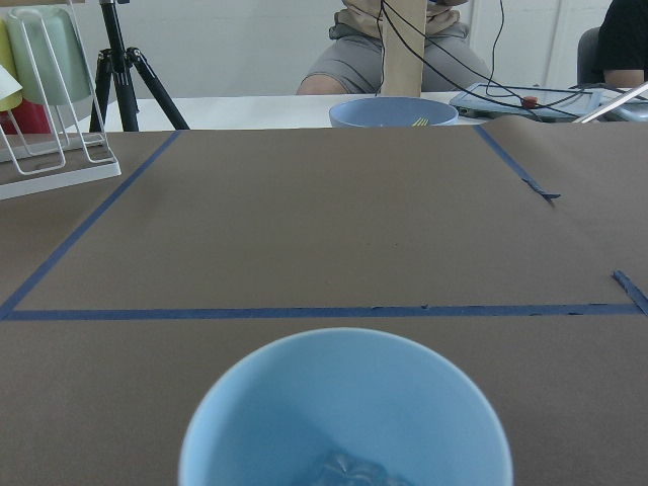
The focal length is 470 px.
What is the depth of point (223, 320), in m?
0.29
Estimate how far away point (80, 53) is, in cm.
49.2
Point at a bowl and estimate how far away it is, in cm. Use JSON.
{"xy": [377, 110], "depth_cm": 80.0}
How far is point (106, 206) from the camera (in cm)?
43.8
